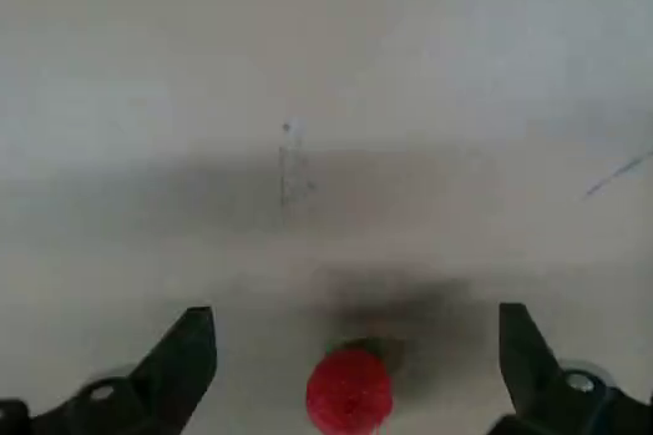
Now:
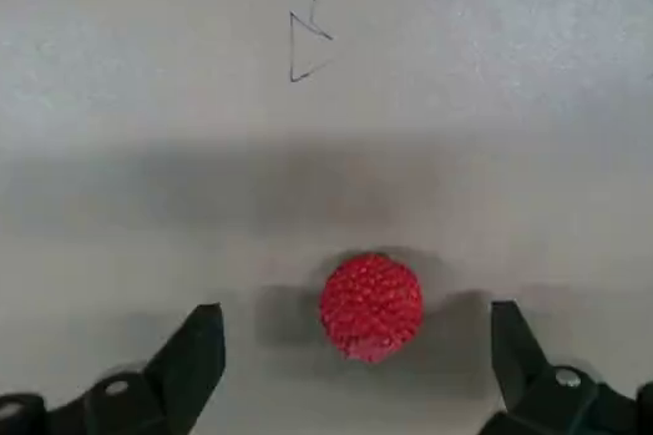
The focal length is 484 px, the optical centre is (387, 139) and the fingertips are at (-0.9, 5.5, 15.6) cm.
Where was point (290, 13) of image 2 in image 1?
[279, 147]
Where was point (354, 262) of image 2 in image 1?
[333, 363]
